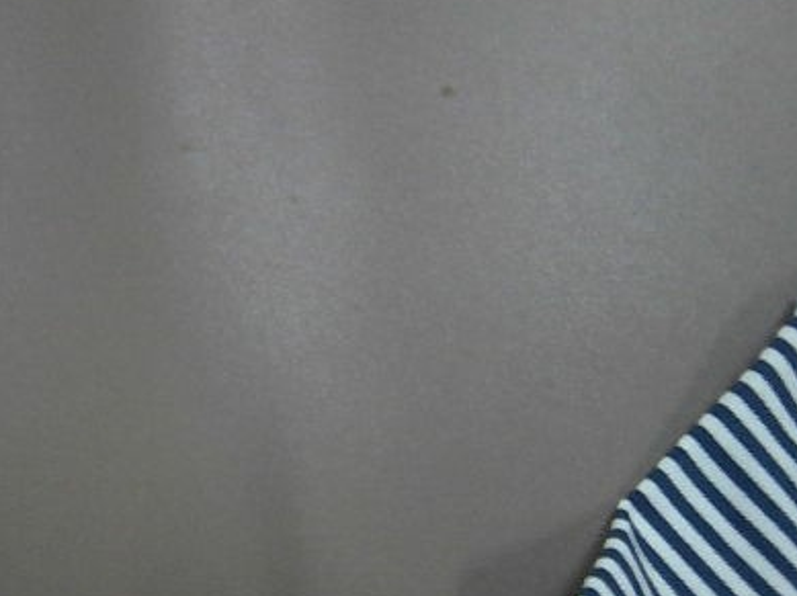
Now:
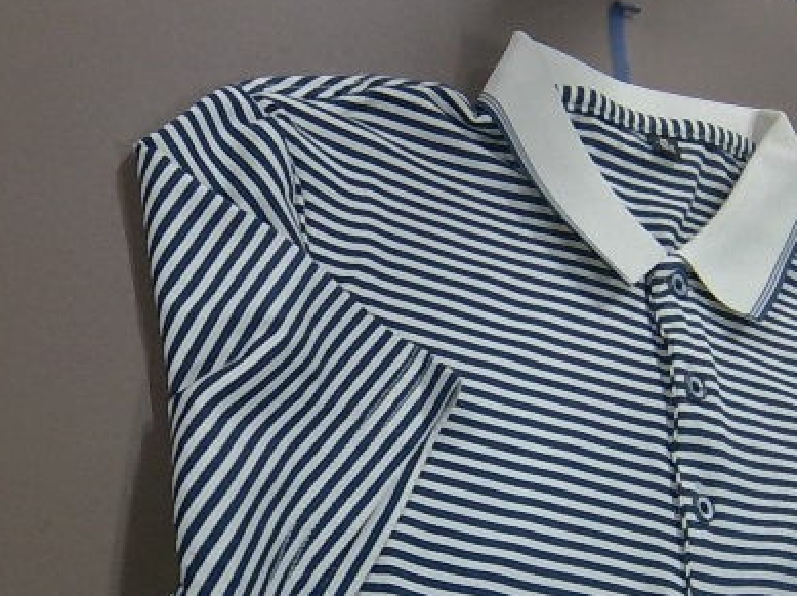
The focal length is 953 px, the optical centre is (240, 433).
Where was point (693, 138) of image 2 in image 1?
out of view
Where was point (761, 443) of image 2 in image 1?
out of view
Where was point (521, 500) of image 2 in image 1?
out of view
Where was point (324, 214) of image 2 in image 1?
out of view
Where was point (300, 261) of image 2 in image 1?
out of view
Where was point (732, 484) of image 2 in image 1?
out of view
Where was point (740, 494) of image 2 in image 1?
out of view
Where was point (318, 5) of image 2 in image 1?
out of view
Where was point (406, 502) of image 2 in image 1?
out of view
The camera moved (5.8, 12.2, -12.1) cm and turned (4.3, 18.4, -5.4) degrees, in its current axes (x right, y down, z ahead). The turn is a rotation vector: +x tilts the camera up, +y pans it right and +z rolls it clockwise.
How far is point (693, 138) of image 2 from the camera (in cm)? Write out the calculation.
In image 1: out of view, so can't triangulate
Depth by eye ≈ 44.6 cm
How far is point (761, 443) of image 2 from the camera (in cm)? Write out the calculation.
In image 1: out of view, so can't triangulate
Depth by eye ≈ 40.4 cm
